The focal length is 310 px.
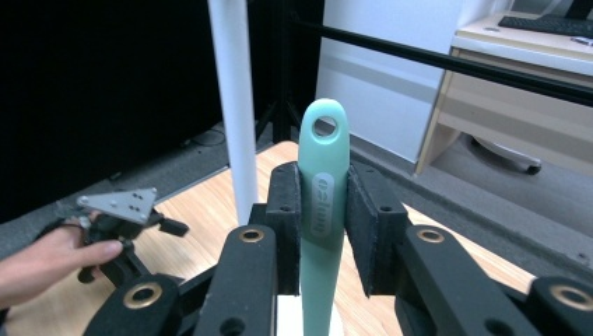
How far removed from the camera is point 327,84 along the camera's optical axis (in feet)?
5.84

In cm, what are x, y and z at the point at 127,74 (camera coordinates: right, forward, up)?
(-69.6, 125.2, 38.4)

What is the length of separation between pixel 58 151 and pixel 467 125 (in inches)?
68.17

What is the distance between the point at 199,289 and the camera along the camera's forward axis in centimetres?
6.6

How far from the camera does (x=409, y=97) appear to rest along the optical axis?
1.47m

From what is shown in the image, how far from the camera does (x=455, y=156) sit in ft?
5.84

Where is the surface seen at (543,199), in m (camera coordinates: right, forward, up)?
(1.225, 1.493, -0.158)

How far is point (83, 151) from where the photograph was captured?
4.175 ft

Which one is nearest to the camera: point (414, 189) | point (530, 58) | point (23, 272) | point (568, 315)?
point (568, 315)

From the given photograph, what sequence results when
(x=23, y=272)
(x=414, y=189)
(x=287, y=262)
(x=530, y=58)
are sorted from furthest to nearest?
(x=414, y=189) > (x=530, y=58) > (x=23, y=272) > (x=287, y=262)

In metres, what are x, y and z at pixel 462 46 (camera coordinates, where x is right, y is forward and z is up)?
(0.660, 1.198, 0.479)

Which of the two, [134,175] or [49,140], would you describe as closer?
[49,140]

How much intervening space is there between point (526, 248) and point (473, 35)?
0.92m

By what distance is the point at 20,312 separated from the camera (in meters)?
0.41

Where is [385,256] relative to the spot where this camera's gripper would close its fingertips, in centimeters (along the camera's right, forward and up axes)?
(1.4, -3.5, -1.6)

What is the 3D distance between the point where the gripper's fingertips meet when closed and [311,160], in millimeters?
17

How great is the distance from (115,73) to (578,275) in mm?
1995

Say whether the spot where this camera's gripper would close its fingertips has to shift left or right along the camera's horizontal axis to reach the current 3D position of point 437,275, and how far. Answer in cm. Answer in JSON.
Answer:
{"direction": "right", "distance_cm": 1.8}

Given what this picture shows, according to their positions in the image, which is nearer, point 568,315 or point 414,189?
point 568,315

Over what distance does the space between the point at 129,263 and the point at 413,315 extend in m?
0.39

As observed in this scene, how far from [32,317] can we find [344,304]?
42.1 centimetres

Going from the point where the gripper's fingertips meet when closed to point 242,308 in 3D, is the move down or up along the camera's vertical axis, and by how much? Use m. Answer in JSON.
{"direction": "down", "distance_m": 0.017}

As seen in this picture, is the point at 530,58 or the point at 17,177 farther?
the point at 17,177

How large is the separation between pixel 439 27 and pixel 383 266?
1404 millimetres

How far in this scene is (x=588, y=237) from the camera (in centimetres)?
130.8

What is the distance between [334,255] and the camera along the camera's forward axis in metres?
0.12

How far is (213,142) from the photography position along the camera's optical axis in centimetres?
186.6
